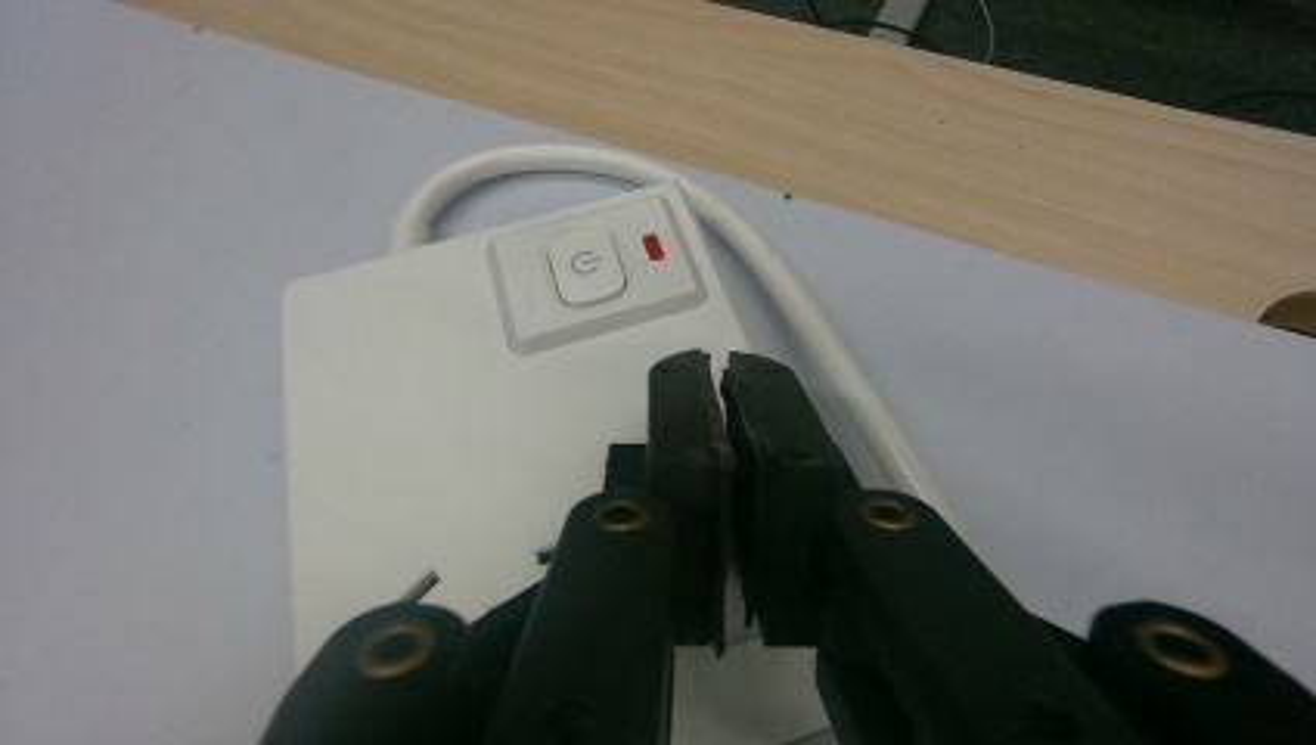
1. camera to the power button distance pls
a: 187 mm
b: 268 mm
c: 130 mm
c
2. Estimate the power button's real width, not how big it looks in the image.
12 mm
